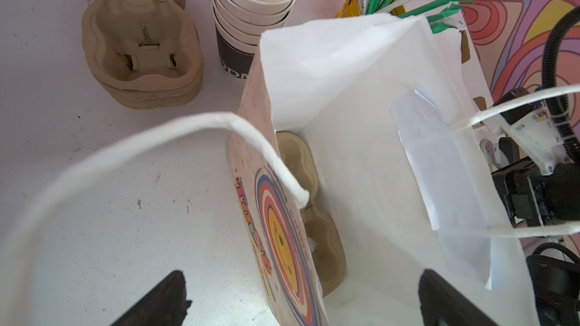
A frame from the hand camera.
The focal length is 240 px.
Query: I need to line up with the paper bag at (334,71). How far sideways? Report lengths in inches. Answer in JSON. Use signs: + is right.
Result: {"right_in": 1.0}
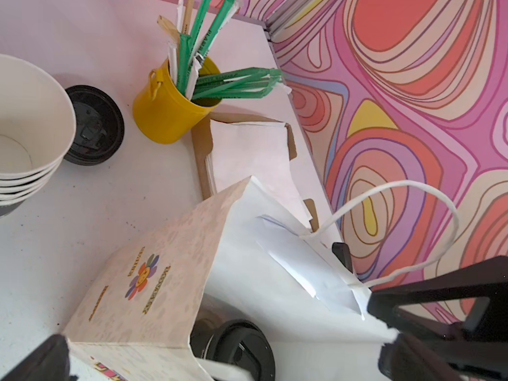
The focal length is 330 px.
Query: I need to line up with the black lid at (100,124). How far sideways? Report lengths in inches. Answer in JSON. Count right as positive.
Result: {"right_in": -6.6}
